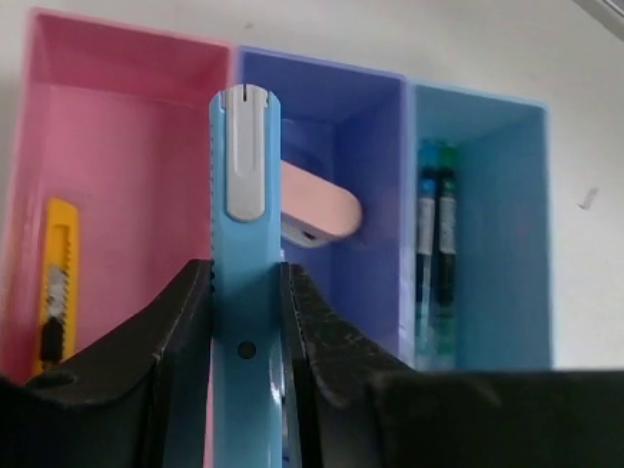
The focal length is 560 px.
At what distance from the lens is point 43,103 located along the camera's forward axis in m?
0.226

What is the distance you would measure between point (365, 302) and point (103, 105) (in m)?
0.149

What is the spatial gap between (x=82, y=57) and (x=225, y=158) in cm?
11.7

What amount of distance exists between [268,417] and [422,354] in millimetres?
176

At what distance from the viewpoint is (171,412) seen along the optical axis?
0.228 ft

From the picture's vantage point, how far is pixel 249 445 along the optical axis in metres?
0.136

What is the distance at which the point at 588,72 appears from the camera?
379mm

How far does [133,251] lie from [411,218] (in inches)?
4.86

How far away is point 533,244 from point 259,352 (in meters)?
0.172

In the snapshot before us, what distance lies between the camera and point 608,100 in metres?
0.383

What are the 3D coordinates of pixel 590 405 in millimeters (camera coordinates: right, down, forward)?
(16, 10, 34)

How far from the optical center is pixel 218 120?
14.0cm

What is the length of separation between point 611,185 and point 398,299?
0.740 ft

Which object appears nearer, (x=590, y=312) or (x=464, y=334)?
(x=464, y=334)

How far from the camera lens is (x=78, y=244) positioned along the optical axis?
0.241 m

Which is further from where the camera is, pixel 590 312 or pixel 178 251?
pixel 590 312

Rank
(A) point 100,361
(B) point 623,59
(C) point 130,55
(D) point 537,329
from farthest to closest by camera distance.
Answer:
(B) point 623,59
(D) point 537,329
(C) point 130,55
(A) point 100,361

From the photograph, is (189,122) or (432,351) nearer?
(189,122)

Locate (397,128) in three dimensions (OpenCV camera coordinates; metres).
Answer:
(0.035, -0.044, 0.233)

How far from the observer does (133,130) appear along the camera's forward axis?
0.255 m

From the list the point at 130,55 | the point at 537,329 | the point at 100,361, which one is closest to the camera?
the point at 100,361

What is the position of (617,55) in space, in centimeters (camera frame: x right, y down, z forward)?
(20.8, -12.3, 39.2)

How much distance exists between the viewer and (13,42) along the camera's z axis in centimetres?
24.3
